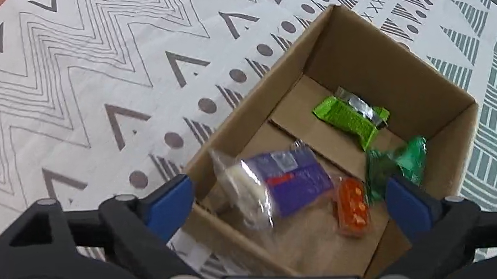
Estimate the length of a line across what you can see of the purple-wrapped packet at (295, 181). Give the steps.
Physical size ≈ 4.0 cm
Edge pixels: (275, 151), (309, 203)
Size in pixels = √((309 - 275)² + (203 - 151)²) = 62 px
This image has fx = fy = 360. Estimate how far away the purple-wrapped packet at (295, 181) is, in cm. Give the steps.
Depth = focal length × physical size / size in pixels = 360 × 4.0 / 62 = 23.2 cm
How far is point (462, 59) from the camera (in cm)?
46.0
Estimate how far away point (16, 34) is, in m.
0.30
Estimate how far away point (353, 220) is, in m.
0.26
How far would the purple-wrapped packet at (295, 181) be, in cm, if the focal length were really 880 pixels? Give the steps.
Depth = focal length × physical size / size in pixels = 880 × 4.0 / 62 = 56.8 cm
